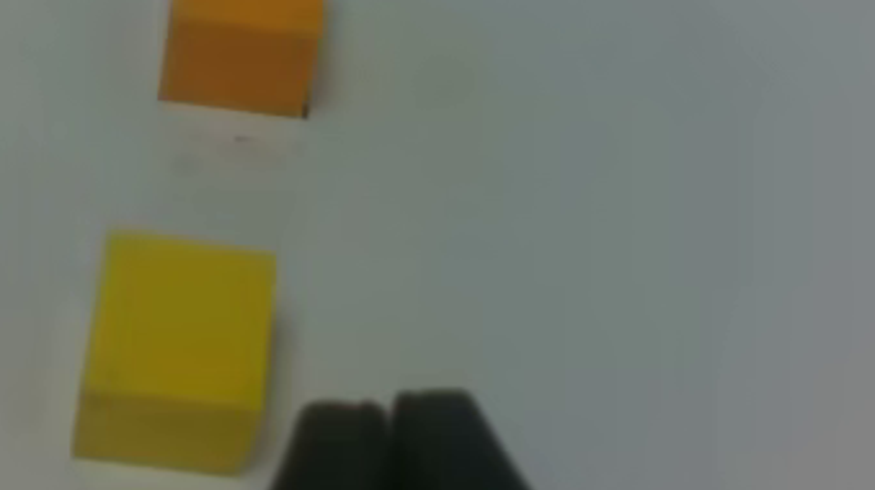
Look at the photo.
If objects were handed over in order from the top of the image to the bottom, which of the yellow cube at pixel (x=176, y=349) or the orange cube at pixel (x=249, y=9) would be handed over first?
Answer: the orange cube
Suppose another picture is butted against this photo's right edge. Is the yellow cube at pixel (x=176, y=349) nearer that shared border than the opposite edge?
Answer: no
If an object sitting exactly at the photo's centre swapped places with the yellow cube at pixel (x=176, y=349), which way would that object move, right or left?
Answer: left
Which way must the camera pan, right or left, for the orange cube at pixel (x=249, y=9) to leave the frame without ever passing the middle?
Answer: right
